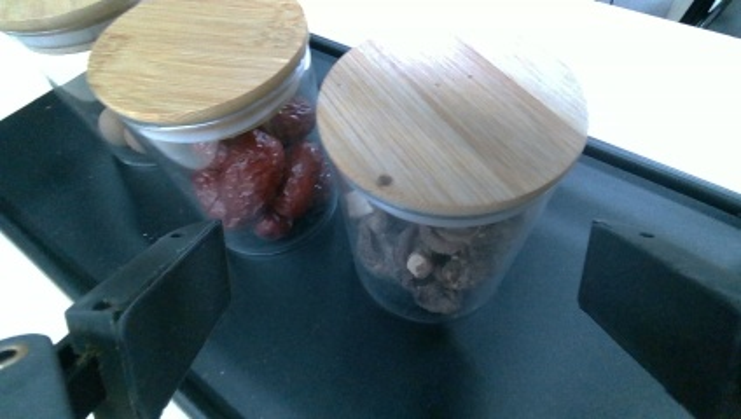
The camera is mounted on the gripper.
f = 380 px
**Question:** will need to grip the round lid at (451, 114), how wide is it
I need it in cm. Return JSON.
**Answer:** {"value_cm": 6.4}

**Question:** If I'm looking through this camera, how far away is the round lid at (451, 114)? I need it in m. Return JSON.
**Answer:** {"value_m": 0.094}

